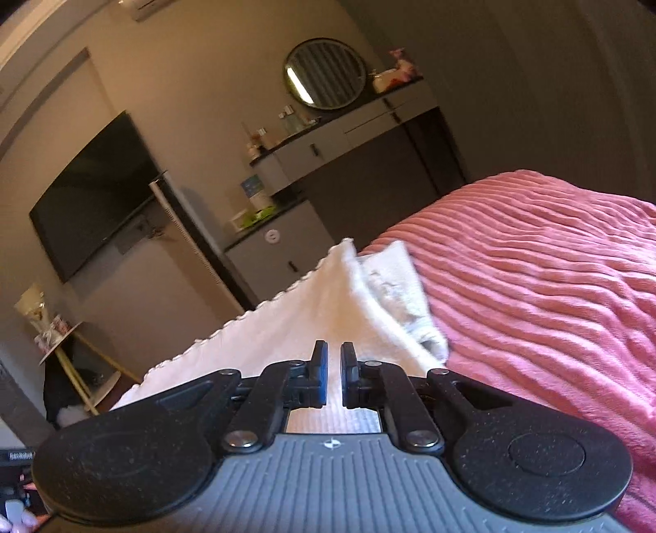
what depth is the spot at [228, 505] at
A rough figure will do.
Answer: Roughly 4 cm.
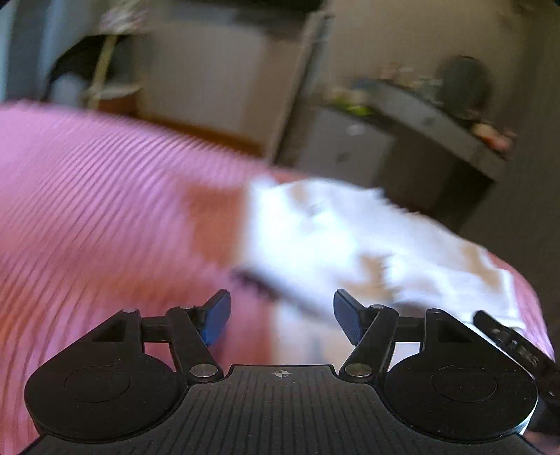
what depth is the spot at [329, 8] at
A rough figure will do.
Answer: Roughly 108 cm.
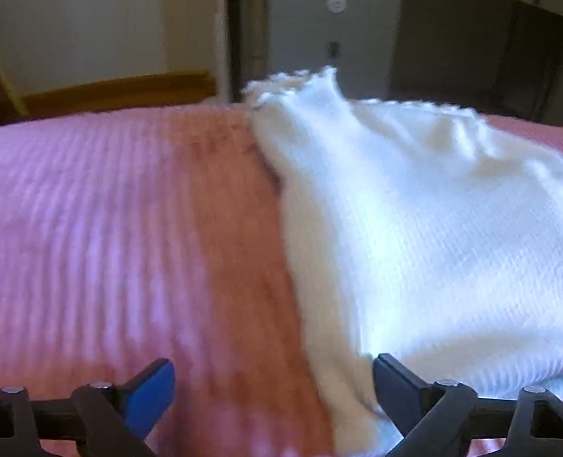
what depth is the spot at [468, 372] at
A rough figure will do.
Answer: Roughly 15 cm.
